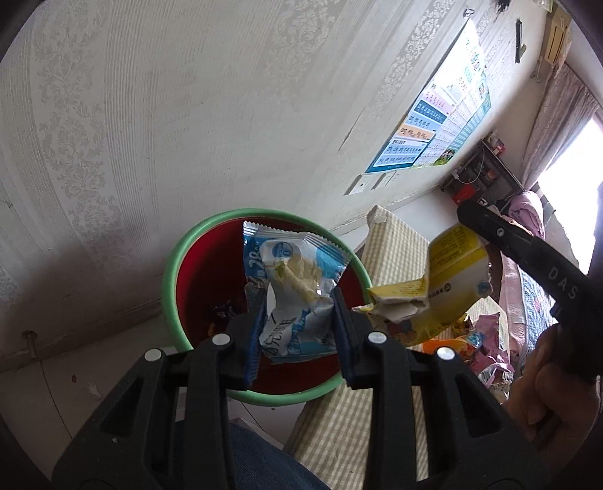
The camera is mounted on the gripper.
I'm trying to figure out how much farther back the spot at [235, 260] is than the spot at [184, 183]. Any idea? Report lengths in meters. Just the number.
0.058
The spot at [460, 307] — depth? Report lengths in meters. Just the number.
0.128
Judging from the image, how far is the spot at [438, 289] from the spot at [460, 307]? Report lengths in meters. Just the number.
0.023
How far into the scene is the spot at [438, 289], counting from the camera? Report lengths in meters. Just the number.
0.138
